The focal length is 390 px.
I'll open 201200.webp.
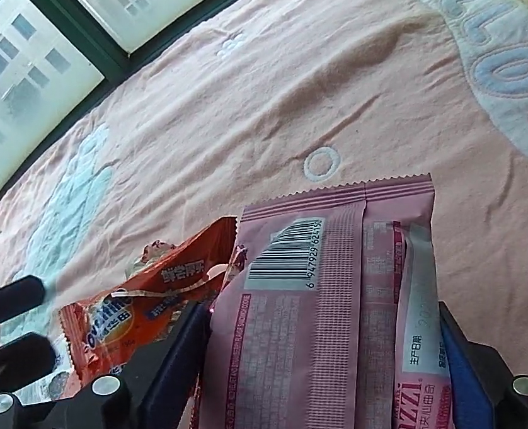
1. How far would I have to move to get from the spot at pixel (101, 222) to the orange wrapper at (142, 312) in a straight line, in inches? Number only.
9.7
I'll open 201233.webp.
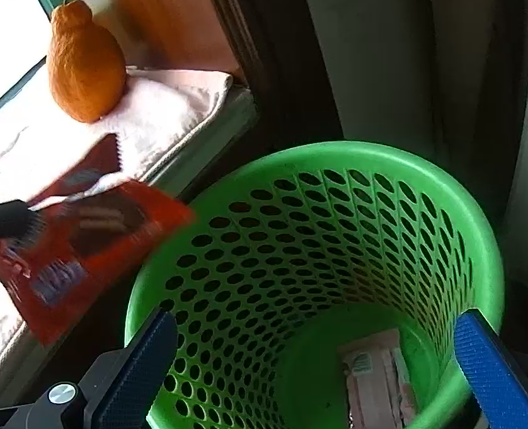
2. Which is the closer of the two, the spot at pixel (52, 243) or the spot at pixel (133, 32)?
spot at pixel (52, 243)
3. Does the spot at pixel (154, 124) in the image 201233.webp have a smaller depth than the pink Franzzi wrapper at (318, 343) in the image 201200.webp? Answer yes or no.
No
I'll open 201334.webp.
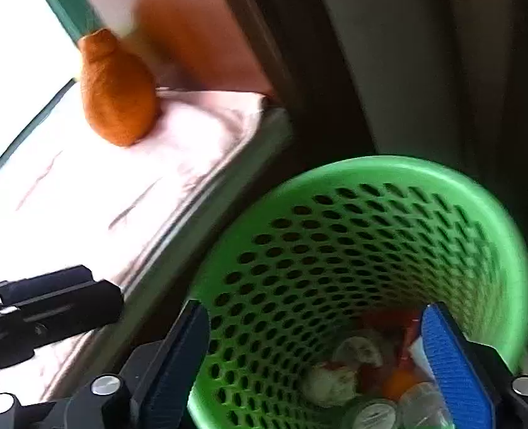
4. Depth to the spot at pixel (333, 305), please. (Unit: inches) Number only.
17.6
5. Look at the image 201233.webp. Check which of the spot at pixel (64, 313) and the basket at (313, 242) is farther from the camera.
basket at (313, 242)
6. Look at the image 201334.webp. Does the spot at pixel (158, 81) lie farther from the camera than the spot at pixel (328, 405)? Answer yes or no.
Yes
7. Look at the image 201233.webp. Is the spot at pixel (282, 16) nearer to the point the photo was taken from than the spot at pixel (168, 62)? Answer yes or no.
Yes
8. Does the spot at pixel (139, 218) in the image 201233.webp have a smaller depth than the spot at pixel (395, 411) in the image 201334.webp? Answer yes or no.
Yes
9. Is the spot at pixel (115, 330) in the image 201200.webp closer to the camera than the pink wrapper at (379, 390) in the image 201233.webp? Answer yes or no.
Yes
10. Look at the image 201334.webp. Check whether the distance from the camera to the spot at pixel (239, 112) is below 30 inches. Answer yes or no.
Yes
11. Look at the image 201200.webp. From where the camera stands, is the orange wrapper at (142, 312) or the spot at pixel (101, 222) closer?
orange wrapper at (142, 312)
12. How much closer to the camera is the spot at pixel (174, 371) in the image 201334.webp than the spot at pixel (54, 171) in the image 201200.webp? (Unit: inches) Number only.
19.6
